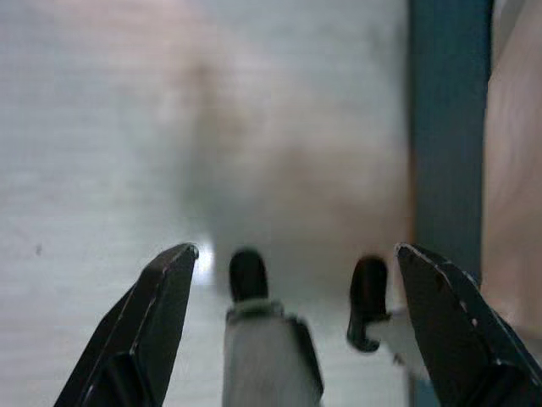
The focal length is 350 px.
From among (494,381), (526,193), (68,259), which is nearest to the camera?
(494,381)

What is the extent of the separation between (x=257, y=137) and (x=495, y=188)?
14.17 inches

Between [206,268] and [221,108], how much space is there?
26.9cm

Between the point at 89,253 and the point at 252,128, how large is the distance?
0.336m

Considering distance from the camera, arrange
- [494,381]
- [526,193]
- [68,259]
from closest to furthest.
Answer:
[494,381] < [526,193] < [68,259]

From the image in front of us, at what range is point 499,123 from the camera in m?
0.421

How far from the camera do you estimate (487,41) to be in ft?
1.494

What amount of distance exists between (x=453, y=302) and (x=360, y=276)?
19.52 inches

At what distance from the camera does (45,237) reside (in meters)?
0.551

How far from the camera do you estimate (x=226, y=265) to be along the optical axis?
1.946 feet

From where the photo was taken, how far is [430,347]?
0.092 meters

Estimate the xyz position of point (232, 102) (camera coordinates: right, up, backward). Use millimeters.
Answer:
(-69, 170, -589)

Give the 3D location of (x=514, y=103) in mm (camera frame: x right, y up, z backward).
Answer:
(277, 115, -397)

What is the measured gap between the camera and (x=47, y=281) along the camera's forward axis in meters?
0.552

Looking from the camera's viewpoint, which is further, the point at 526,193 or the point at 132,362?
the point at 526,193

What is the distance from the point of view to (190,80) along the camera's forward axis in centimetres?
57.9

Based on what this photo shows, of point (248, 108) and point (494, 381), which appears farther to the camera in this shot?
point (248, 108)

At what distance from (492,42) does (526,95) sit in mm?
109

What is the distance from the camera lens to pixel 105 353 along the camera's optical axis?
0.221 feet

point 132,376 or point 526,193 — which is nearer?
point 132,376

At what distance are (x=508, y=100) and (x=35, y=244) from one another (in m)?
0.693

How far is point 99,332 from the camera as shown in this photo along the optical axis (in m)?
0.072

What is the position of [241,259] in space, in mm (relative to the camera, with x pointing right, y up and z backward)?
(-53, -96, -585)
